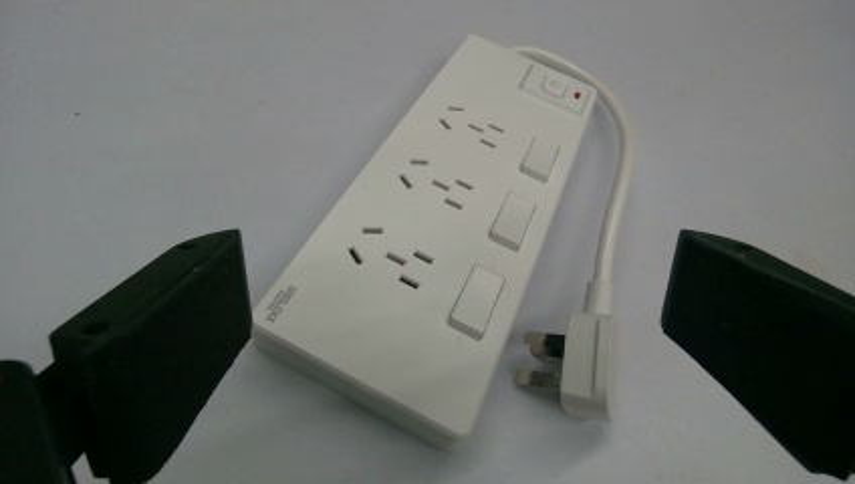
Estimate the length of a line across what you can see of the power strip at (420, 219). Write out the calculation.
Actual size ≈ 8.5 cm
Edges: (351, 185), (532, 275)
Apparent size = √((532 − 351)² + (275 − 185)²) = 202 px
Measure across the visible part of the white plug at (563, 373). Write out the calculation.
Actual size ≈ 3.1 cm
Edges: (561, 404), (569, 318)
Apparent size = √((569 − 561)² + (404 − 318)²) = 86 px
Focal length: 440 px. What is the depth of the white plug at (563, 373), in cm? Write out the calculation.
Distance = focal length × actual size / apparent size = 440 × 3.1 / 86 = 15.9 cm
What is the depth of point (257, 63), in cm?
25.3
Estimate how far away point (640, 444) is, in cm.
17.6
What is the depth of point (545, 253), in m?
0.218
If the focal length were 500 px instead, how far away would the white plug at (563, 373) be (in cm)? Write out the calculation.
Distance = focal length × actual size / apparent size = 500 × 3.1 / 86 = 18.0 cm
